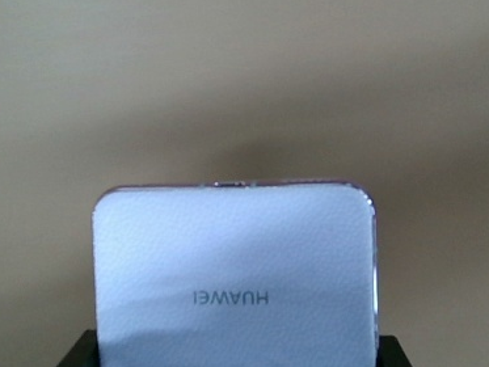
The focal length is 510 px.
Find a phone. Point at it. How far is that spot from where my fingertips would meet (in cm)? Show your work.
Where the fingertips would meet: pixel (240, 349), depth: about 16.4 cm
Phone: pixel (237, 286), depth: about 12.8 cm
Forward = object depth - fingertip depth = 12.8 - 16.4 = -3.6 cm
Right of the fingertips: about 0.2 cm
Down from the fingertips: about -3.0 cm
Distance = sqrt(forward^2 + right^2 + down^2) = sqrt((-3.6)^2 + 0.2^2 + (-3.0)^2) = 4.7 cm
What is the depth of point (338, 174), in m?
0.32
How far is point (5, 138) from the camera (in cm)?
27.4
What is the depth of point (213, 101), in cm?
29.1
